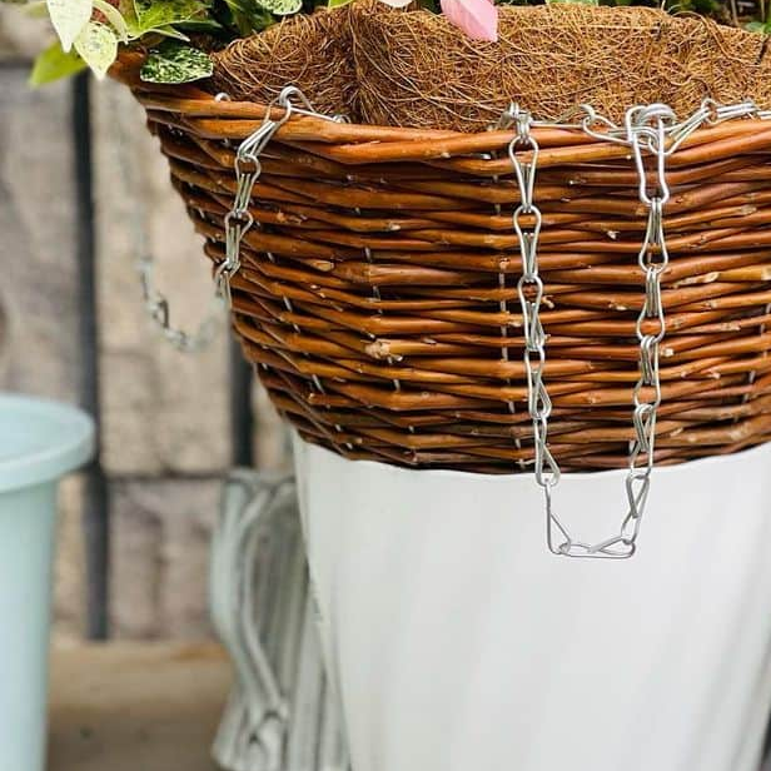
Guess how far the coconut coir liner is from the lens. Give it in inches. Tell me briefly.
I'd say 35.0 in.
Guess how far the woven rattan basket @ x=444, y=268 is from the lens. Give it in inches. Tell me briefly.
I'd say 35.8 in.
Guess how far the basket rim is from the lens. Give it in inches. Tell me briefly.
I'd say 34.6 in.
